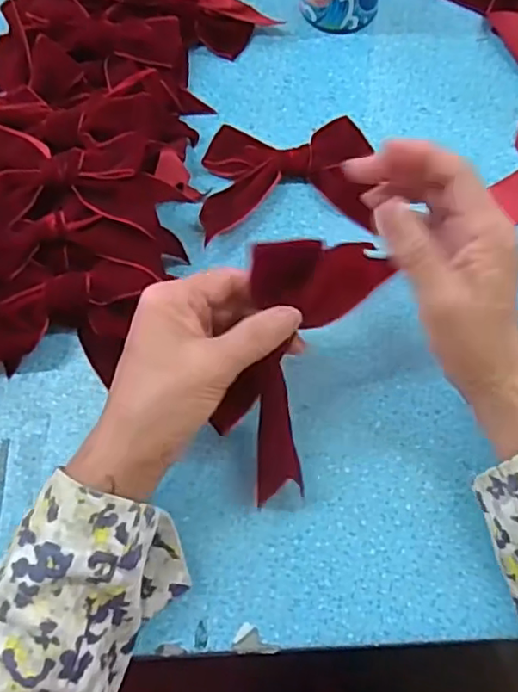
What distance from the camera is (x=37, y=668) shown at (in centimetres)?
27.3

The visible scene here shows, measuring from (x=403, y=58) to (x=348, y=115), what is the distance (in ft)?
0.244

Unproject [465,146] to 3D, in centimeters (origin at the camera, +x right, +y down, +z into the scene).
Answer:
(15.2, -14.6, 42.6)

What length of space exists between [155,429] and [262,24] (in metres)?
0.359

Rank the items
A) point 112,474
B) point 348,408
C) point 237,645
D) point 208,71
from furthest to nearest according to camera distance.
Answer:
point 208,71
point 348,408
point 237,645
point 112,474

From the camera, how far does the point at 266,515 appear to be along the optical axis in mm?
346

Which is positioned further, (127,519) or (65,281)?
(65,281)

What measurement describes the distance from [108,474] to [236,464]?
0.318 feet

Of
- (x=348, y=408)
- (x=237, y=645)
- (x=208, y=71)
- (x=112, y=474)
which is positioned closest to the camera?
(x=112, y=474)

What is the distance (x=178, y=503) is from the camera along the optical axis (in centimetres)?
34.9

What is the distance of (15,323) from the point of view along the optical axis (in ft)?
1.195

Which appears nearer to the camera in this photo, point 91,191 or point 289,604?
point 289,604

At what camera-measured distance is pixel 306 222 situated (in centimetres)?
41.2

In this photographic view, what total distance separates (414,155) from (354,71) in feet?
0.686

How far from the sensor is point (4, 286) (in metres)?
0.378

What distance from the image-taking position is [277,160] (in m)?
0.416

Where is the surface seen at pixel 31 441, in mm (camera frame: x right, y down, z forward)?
(-140, 59, 371)

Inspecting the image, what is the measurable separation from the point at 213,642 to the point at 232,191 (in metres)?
0.284

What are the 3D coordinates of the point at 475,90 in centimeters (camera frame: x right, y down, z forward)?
(16.6, -19.6, 44.5)

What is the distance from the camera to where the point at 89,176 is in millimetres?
385

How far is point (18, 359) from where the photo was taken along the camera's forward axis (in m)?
0.386

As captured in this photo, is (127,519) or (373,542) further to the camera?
(373,542)

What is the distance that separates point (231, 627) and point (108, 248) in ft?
0.771
